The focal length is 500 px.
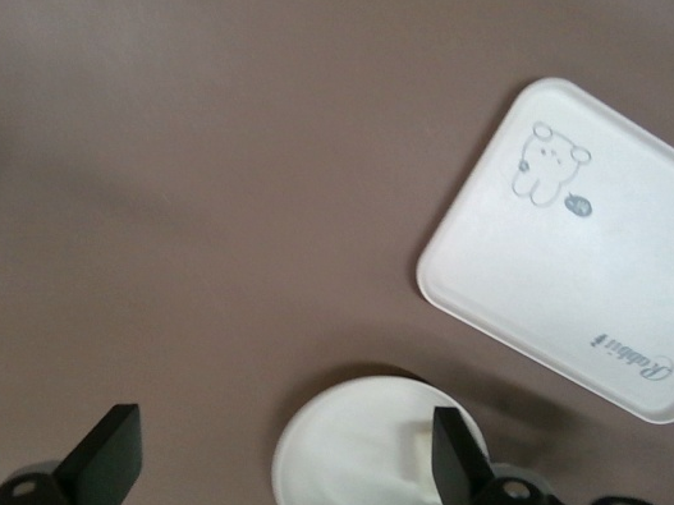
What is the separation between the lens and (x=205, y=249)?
0.428m

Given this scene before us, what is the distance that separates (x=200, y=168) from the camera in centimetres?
41.4

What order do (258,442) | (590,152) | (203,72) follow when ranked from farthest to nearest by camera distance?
(258,442) → (590,152) → (203,72)

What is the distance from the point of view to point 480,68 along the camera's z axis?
0.414m

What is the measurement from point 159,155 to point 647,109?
0.419m

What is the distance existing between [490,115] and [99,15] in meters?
0.330

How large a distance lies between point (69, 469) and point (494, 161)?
390 mm

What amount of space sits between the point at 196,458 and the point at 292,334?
155 millimetres

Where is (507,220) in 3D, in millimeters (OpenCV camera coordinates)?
(148, -28, 438)

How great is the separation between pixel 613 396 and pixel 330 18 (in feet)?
1.418

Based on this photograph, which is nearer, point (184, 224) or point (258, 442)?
point (184, 224)

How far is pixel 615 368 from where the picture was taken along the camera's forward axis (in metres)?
0.476

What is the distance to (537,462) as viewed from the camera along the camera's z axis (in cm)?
49.5

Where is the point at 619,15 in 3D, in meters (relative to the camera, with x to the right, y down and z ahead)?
(0.234, -0.196, 0.414)

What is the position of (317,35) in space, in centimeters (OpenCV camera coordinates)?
(-1.6, -17.7, 39.9)

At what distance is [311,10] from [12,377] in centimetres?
41.7

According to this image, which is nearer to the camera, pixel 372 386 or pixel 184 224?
pixel 184 224

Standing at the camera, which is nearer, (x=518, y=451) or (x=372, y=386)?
(x=372, y=386)

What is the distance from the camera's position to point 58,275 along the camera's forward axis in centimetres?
42.3

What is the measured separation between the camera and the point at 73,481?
11.2 centimetres

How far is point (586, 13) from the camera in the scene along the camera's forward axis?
412mm

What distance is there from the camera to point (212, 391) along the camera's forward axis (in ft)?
1.495

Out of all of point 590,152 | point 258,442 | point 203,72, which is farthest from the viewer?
point 258,442
